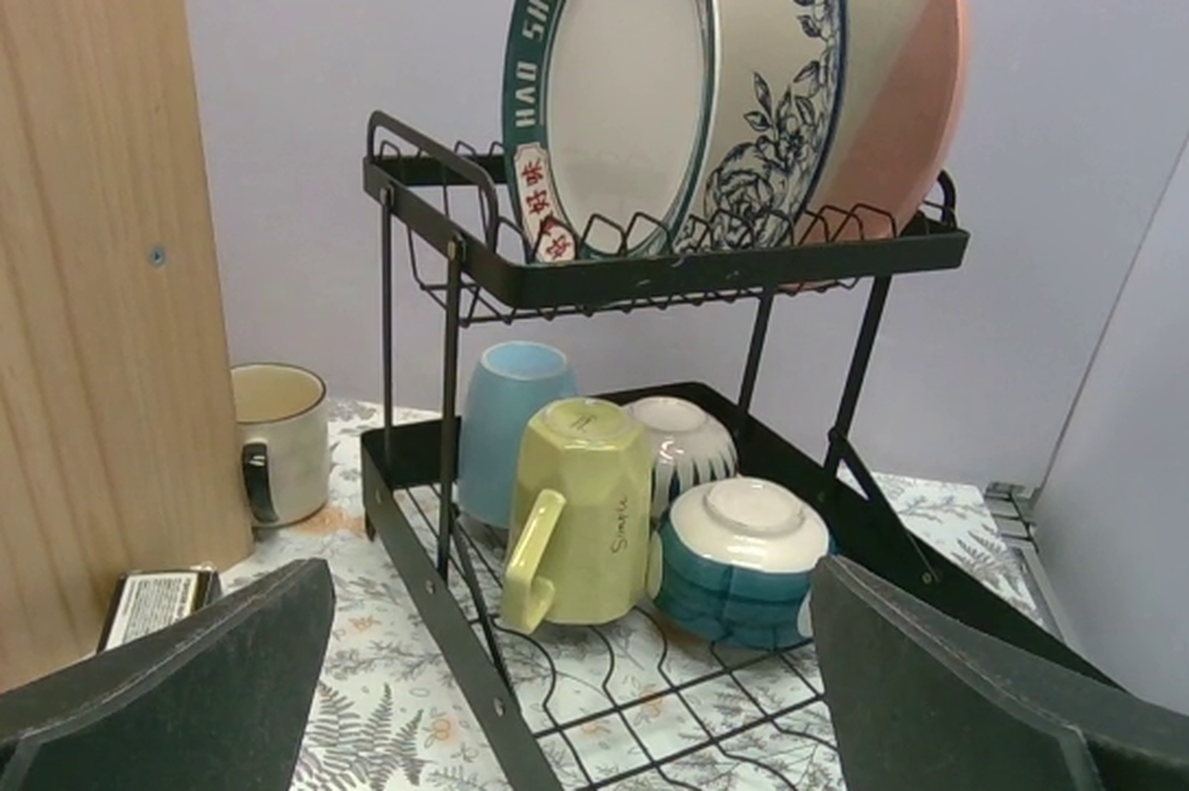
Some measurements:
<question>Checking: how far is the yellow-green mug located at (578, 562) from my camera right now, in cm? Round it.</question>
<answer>47 cm</answer>
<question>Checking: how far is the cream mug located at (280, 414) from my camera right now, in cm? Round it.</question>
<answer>58 cm</answer>
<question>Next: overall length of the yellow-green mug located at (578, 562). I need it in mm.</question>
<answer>125 mm</answer>
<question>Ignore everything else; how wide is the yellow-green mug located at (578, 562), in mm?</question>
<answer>75 mm</answer>
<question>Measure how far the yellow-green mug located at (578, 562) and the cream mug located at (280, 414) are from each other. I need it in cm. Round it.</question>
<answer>25 cm</answer>
